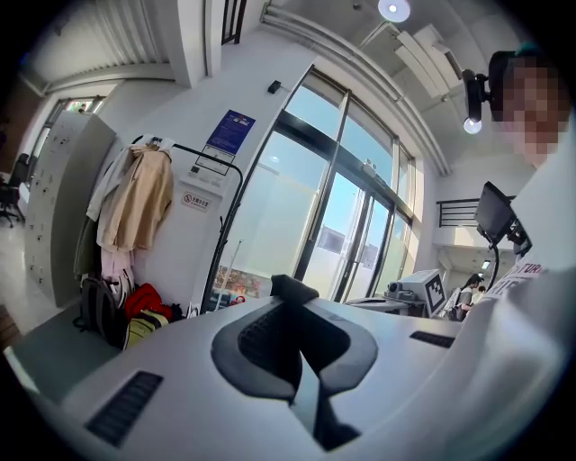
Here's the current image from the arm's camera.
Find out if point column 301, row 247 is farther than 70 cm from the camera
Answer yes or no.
Yes
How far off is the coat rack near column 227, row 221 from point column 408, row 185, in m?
They're about 4.404 m apart.
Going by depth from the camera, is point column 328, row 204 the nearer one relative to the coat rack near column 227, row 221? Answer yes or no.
No
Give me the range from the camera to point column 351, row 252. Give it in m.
Point column 351, row 252 sits about 2.050 m away.
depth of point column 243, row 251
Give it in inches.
Looks like 61.3 in.
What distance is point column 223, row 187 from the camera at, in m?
About 1.098 m.
